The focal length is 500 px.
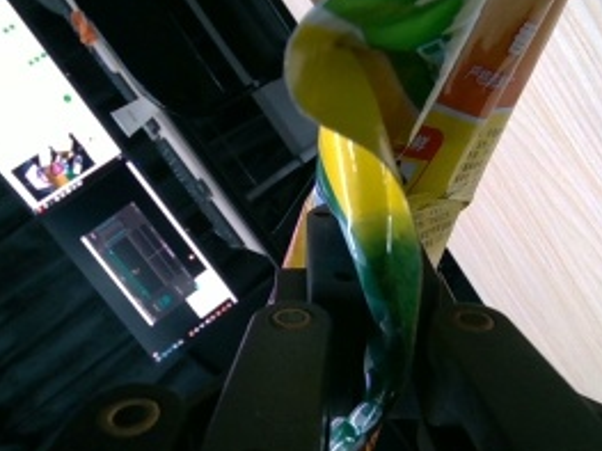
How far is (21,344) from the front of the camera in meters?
2.02

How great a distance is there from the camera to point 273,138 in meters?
2.17

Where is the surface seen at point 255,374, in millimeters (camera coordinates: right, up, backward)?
(-6, -20, -66)

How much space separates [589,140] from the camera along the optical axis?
0.33 m

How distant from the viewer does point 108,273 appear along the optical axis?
175.9 centimetres

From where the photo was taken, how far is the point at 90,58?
1736 millimetres

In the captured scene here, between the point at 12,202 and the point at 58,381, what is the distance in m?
0.74

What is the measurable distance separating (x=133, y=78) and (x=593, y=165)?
1137 mm

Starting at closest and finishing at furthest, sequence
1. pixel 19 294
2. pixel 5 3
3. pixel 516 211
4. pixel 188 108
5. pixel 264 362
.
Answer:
pixel 264 362, pixel 516 211, pixel 188 108, pixel 5 3, pixel 19 294

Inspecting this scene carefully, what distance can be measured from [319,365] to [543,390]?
29 mm

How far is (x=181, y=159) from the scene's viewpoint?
155.2 centimetres

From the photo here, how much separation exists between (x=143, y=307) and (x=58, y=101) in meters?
0.75

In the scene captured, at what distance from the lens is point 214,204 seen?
5.160ft

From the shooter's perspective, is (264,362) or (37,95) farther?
(37,95)

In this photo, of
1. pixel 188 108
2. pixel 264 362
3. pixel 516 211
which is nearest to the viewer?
pixel 264 362

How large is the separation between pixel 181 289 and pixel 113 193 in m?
0.41

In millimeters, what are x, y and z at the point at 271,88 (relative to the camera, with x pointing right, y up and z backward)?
(-104, 486, -1794)

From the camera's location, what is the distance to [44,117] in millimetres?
1698

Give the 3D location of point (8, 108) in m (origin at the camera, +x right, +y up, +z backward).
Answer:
(-0.961, 0.382, -1.678)

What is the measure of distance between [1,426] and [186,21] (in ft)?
5.80

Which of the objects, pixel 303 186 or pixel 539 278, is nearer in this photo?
pixel 539 278

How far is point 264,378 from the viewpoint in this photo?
0.214 ft
